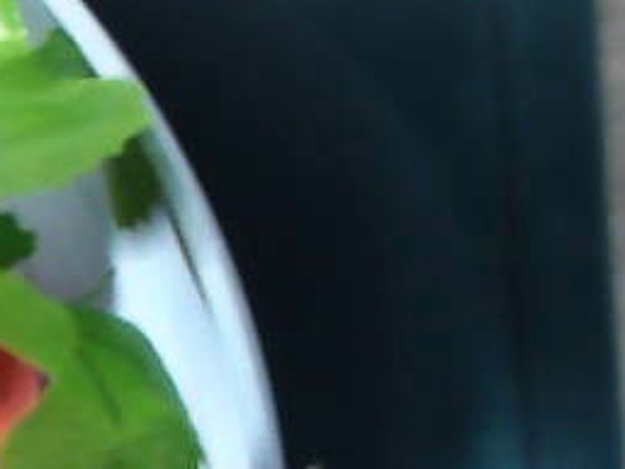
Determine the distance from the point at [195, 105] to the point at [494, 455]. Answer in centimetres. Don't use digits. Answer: seven centimetres
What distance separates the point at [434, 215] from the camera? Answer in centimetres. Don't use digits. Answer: sixteen centimetres
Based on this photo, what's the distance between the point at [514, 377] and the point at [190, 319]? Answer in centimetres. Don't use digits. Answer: five centimetres
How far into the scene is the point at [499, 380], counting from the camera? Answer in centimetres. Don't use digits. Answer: sixteen centimetres
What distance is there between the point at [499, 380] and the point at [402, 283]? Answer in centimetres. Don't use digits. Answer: two centimetres
